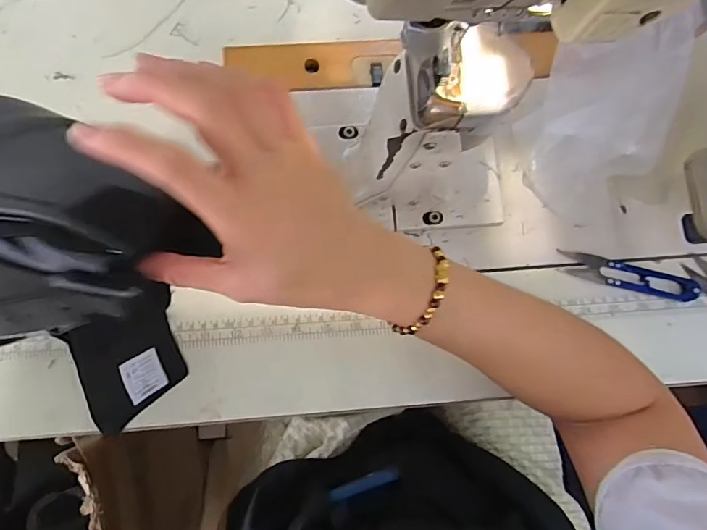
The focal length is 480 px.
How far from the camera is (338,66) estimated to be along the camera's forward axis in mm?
462

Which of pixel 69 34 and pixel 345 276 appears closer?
pixel 345 276

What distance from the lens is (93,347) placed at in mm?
280

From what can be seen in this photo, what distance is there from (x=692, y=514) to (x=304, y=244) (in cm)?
23.6

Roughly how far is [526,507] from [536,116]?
39.1 centimetres

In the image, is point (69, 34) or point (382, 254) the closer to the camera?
point (382, 254)

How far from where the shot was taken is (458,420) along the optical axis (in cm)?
59.3

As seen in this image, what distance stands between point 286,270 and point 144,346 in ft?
0.501

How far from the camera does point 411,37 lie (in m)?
0.237

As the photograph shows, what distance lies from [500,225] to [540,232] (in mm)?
35

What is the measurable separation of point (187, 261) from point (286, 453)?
1.211 feet

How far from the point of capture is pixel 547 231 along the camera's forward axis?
446 millimetres

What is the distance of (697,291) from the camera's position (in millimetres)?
436

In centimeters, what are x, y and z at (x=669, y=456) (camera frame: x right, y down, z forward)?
(17.9, 11.0, 28.6)

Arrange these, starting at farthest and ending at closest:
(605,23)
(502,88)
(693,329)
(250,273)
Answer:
(693,329) → (502,88) → (250,273) → (605,23)

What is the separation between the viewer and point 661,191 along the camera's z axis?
468 millimetres

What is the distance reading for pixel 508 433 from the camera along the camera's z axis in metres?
0.567

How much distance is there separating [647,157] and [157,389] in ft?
1.343

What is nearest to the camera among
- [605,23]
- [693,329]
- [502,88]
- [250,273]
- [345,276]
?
[605,23]

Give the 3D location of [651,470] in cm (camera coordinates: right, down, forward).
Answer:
(16.4, 11.5, 27.8)

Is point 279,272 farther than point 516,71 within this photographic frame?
No

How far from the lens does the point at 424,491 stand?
0.462 m

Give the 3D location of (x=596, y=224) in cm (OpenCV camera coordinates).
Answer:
(21.7, -3.6, 45.3)
